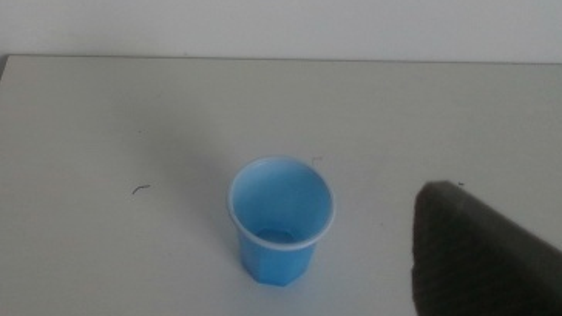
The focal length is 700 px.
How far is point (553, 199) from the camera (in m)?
0.544
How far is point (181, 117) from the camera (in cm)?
61.6
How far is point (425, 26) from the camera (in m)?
0.624
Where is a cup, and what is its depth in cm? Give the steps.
Pixel: (280, 199)
Opposite edges: (269, 158), (298, 276)
Size in pixels = sqrt((298 - 269)**2 + (276 - 158)**2) = 122 px
Real size ~ 8.4 cm
Depth = focal length * real size / size in pixels = 700 * 8.4 / 122 = 48.2 cm
